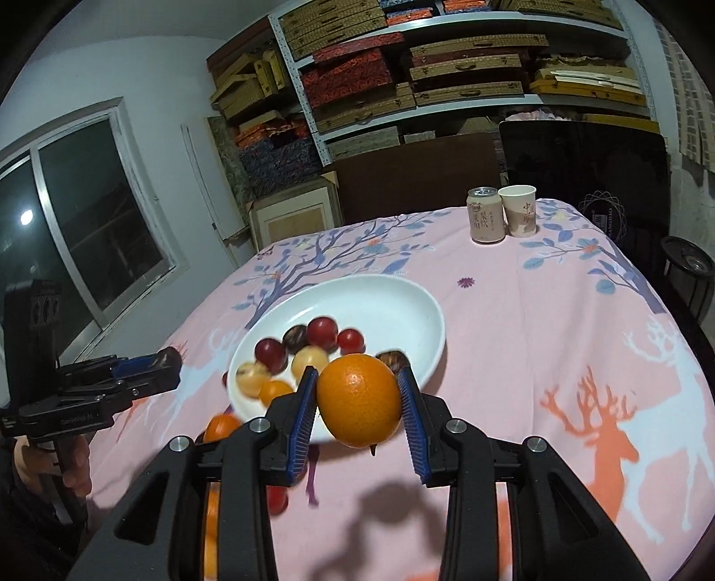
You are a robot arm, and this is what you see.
So is the drink can near (x=485, y=215) further from the camera than 20 cm, would you say? Write 1 for yes and 0 for no.
1
Could you estimate how far the paper cup near (x=519, y=210) is from the camera? In cm, please.
39.5 cm
how far between the drink can near (x=485, y=215) and the paper cup near (x=519, y=210)
In cm, please.
6.4 cm
